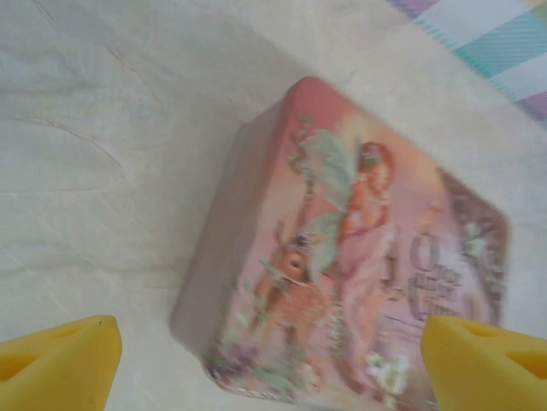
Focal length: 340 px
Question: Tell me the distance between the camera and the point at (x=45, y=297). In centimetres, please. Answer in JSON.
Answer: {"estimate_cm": 19.3}

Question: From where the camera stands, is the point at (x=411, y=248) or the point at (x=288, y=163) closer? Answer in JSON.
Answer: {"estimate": "point at (x=288, y=163)"}

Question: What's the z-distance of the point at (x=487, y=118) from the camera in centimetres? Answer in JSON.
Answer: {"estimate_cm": 47.0}

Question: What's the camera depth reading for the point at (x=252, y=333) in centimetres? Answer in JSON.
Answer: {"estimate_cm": 16.2}

